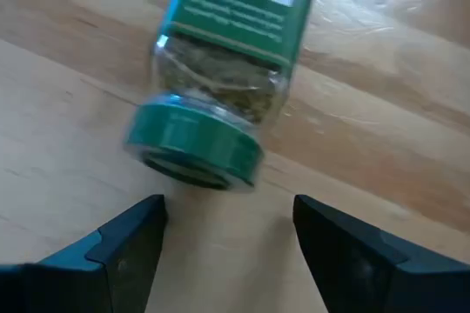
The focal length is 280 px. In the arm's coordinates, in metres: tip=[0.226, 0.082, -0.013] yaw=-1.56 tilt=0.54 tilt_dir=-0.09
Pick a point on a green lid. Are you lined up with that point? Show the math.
Green lid: pixel (191, 146)
Spot straight below the gripper: (228, 205)
Error right in the image ≈ -0.015 m
Error up in the image ≈ 0.014 m
Image right, in the arm's axes = (cos(yaw), sin(yaw)) = (cos(-1.56), sin(-1.56)) = (0.011, -1.000)
Image up, in the arm's axes = (-sin(yaw), cos(yaw)) = (1.000, 0.011)
Move = error right × image right + error up × image up = -0.015 × (0.011, -1.000) + 0.014 × (1.000, 0.011) = (0.014, 0.015) m
Target = tip + move = (0.226, 0.082) + (0.014, 0.015) = (0.240, 0.097) m
Length of the move = √(0.014² + 0.015²) = 0.021 m
Lined up (within 0.02 m)? 0.021 ≥ 0.02, so no
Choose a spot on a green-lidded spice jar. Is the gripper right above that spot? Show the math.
Green-lidded spice jar: pixel (226, 48)
Spot straight below the gripper: (228, 205)
Error right in the image ≈ -0.006 m
Error up in the image ≈ 0.044 m
Image right, in the arm's axes = (cos(yaw), sin(yaw)) = (cos(-1.56), sin(-1.56)) = (0.011, -1.000)
Image up, in the arm's axes = (-sin(yaw), cos(yaw)) = (1.000, 0.011)
Move = error right × image right + error up × image up = -0.006 × (0.011, -1.000) + 0.044 × (1.000, 0.011) = (0.044, 0.006) m
Target = tip + move = (0.226, 0.082) + (0.044, 0.006) = (0.270, 0.088) m
Length of the move = √(0.044² + 0.006²) = 0.044 m
Lined up (within 0.02 m)? 0.044 ≥ 0.02, so no
